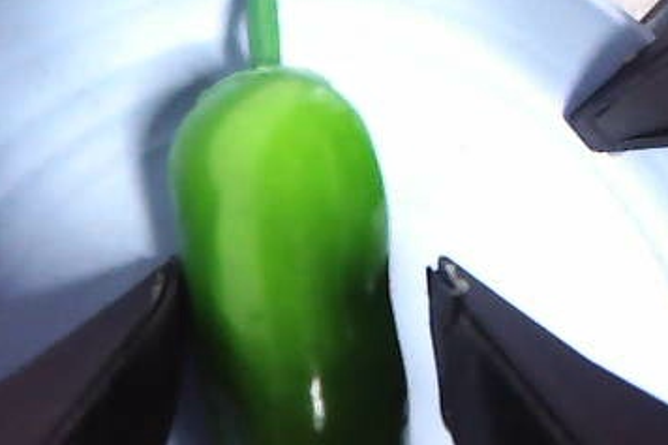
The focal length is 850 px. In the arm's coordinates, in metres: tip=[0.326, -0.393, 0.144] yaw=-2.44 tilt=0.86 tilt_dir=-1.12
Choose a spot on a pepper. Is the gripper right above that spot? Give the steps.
Pepper: pixel (286, 228)
Where the gripper would land: (308, 287)
Gap right in the image ≈ -0.008 m
Gap up in the image ≈ 0.003 m
Image right, in the arm's axes = (cos(yaw), sin(yaw)) = (cos(-2.44), sin(-2.44)) = (-0.764, -0.645)
Image up, in the arm's axes = (-sin(yaw), cos(yaw)) = (0.645, -0.764)
Move = gap right · image right + gap up · image up = -0.008 · (-0.764, -0.645) + 0.003 · (0.645, -0.764) = (0.008, 0.003) m
Target = tip + move = (0.326, -0.393) + (0.008, 0.003) = (0.334, -0.390) m
Distance to move = √(0.008² + 0.003²) = 0.009 m
Lined up (within 0.02 m)? 0.009 < 0.02, so yes
